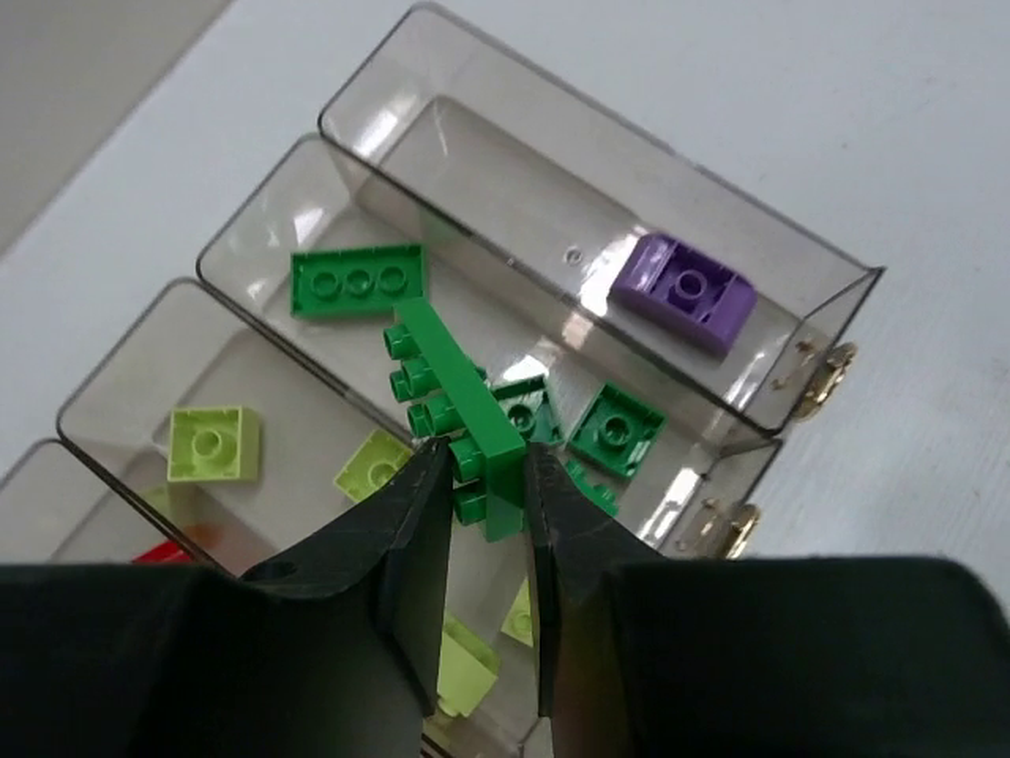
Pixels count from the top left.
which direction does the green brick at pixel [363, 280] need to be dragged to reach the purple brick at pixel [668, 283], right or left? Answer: right
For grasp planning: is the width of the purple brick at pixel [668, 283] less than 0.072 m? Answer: yes
